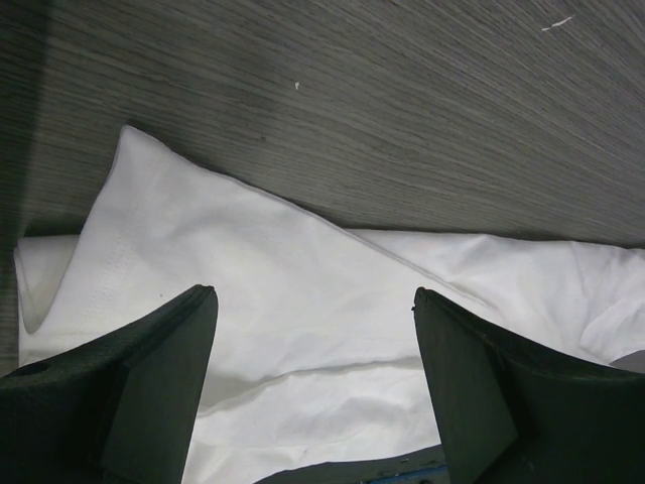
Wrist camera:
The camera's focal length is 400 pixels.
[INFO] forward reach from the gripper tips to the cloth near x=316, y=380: 3.0 cm.
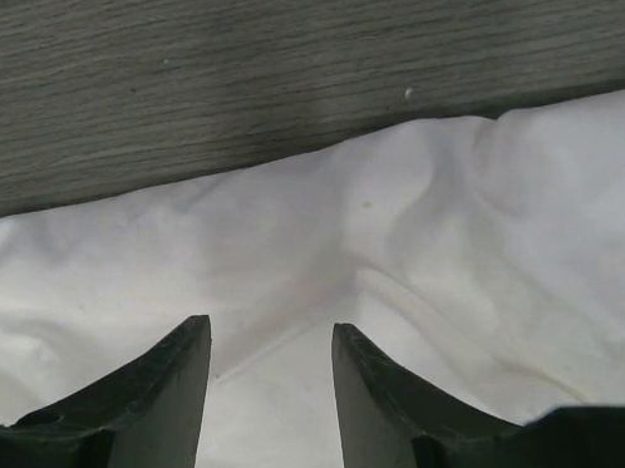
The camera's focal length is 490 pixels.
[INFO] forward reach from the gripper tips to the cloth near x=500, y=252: 2.5 cm.
